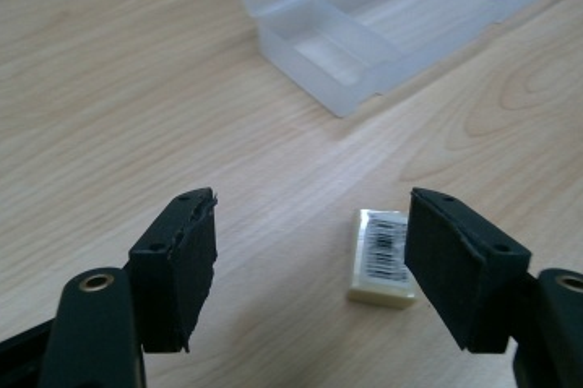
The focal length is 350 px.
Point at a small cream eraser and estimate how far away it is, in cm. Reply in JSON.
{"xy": [384, 284], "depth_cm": 12.0}
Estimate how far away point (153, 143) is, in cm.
16.8
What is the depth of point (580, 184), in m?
0.15
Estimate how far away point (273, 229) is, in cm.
14.3
